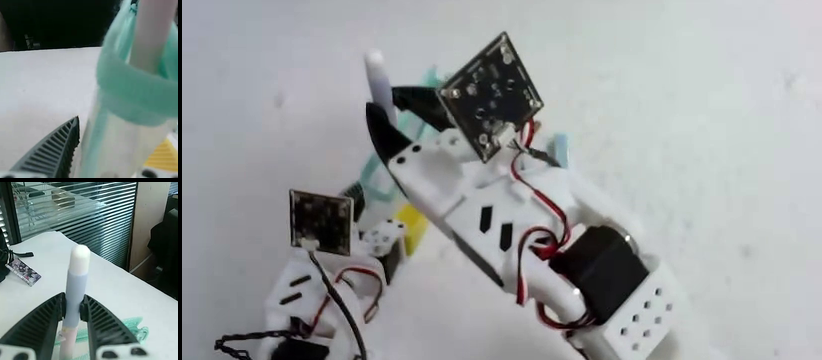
Q: Distance from camera to the pen seen at <77, 277>: does it exceed 9 cm?
A: yes
Q: Distance from camera to pixel <117, 213>: does it exceed 190 cm?
A: no
Q: Distance from camera to pixel <111, 286>: does it exceed 120 cm?
A: no
Q: Distance from camera to pixel <93, 246>: does it exceed 200 cm?
A: no
Q: Distance from camera to pixel <167, 299>: does it exceed 70 cm?
A: no
Q: Distance from camera to pixel <76, 299>: does it exceed 30 cm?
A: no
Q: the camera and pixel <91, 194> less than 200 cm apart?
A: yes
Q: i need the depth for pixel <50, 307>
A: about 11.6 cm
